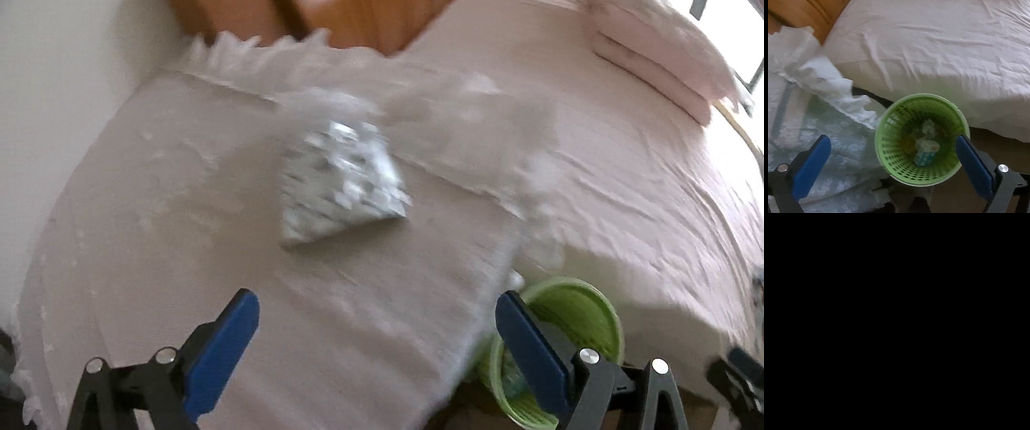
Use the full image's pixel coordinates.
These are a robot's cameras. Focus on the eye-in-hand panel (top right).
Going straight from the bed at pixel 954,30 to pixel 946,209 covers 961 millimeters.
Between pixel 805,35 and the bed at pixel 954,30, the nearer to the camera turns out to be pixel 805,35.
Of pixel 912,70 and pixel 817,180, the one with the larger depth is pixel 912,70.
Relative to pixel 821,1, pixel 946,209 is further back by 192 millimeters.
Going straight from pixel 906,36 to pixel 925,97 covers 269 millimeters.
